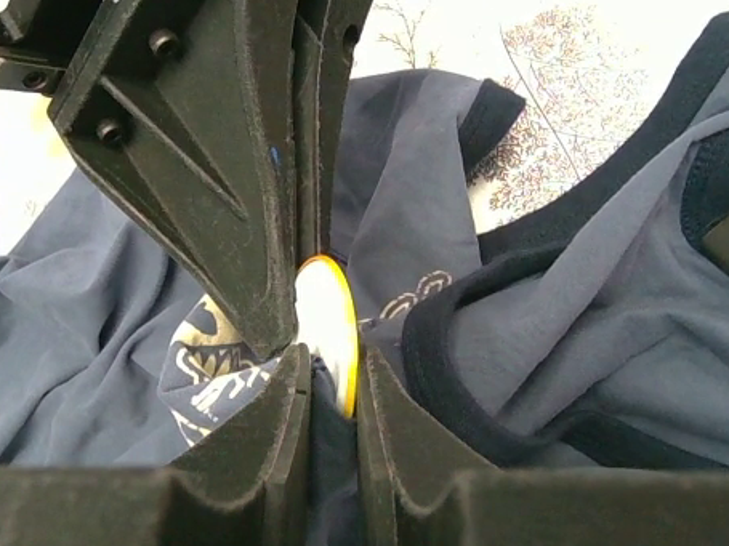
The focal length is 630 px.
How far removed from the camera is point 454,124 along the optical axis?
220mm

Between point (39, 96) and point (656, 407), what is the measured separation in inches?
16.24

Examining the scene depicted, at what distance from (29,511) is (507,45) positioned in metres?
0.264

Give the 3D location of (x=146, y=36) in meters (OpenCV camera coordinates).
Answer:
(-0.051, -0.056, 0.146)

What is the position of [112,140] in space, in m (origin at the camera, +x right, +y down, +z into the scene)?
(-0.067, -0.035, 0.164)

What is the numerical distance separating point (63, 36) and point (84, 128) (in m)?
0.023

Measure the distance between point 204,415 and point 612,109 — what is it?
0.581 ft

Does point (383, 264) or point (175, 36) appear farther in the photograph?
point (383, 264)

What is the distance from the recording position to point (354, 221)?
257 mm

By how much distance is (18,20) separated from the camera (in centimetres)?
14.6

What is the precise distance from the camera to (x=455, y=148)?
21.6 centimetres

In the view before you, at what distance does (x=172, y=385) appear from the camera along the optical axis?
0.180m

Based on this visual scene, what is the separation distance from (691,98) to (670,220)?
0.140ft

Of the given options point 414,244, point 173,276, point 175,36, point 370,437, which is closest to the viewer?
point 370,437

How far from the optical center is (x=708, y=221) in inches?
7.43

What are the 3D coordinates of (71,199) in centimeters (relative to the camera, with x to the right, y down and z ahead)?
(-16.2, -4.1, 34.0)

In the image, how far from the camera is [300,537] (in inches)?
3.98

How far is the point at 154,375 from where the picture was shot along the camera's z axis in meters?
0.262

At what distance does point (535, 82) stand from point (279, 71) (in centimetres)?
14.0

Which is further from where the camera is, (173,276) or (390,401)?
(173,276)

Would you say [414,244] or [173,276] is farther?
[173,276]

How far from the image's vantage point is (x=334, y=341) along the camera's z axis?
141mm

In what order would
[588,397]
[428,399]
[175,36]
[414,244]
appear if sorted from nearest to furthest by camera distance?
1. [175,36]
2. [428,399]
3. [588,397]
4. [414,244]
